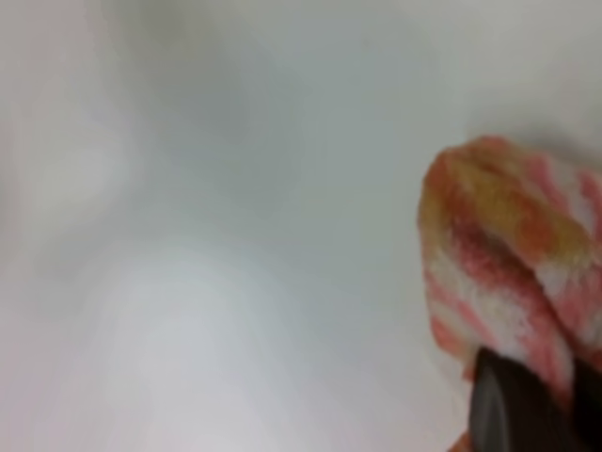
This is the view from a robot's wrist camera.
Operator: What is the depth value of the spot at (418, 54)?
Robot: 18.2 cm
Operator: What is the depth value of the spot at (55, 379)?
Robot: 24.3 cm
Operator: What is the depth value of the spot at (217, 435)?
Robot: 20.7 cm
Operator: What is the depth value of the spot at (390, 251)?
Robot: 18.3 cm
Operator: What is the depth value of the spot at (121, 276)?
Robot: 23.0 cm
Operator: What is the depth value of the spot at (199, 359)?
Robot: 21.3 cm
